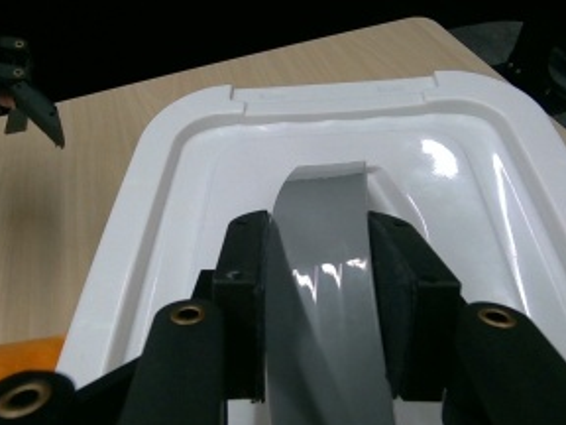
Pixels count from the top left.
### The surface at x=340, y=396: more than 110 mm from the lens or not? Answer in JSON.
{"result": false}

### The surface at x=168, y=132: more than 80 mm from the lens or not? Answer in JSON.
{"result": true}

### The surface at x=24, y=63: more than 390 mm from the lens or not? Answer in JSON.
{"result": false}

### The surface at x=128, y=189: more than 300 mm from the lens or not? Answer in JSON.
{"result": false}

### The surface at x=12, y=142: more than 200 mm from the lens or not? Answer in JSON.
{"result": true}

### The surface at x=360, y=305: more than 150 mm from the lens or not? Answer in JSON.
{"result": false}

